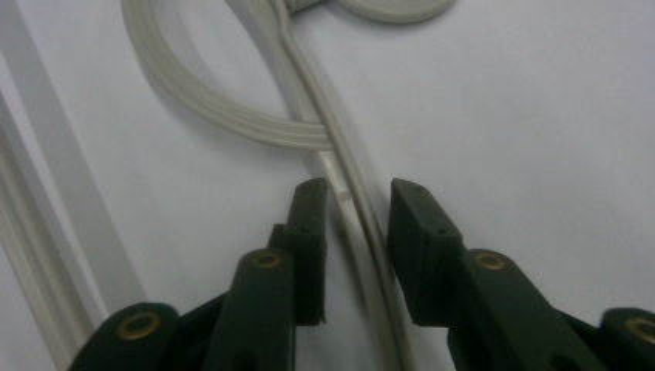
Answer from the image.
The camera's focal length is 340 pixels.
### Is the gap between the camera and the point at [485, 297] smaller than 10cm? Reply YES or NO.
YES

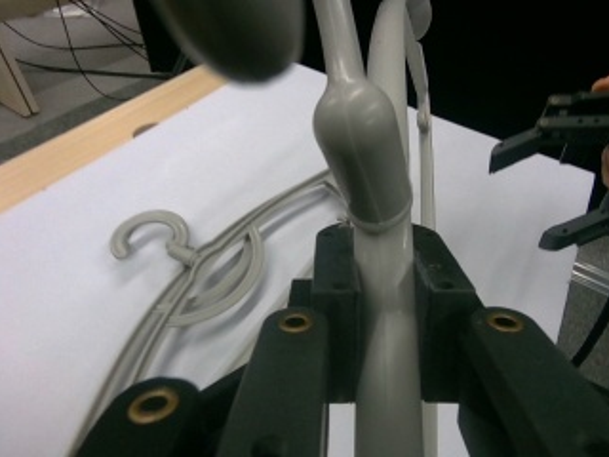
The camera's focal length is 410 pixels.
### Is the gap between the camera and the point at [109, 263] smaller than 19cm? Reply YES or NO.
NO

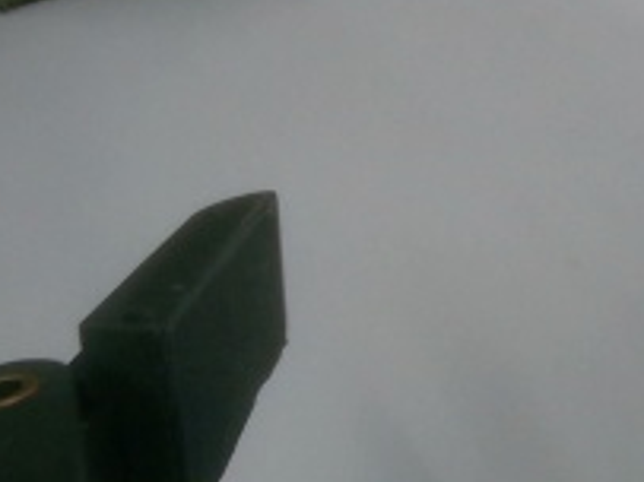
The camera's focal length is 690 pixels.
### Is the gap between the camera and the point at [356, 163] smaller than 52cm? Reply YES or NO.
YES

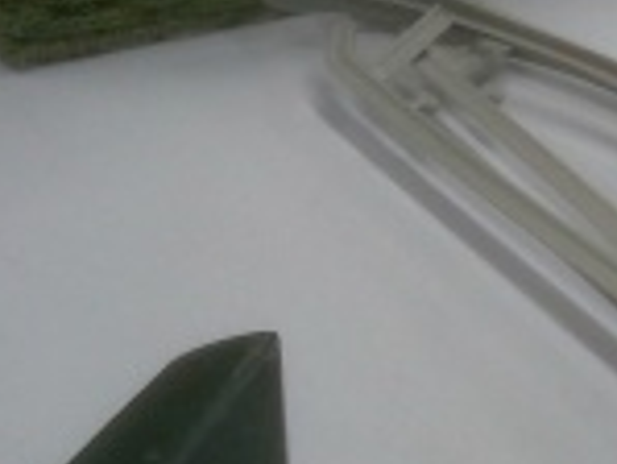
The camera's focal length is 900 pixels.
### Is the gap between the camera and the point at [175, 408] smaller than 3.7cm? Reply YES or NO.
NO

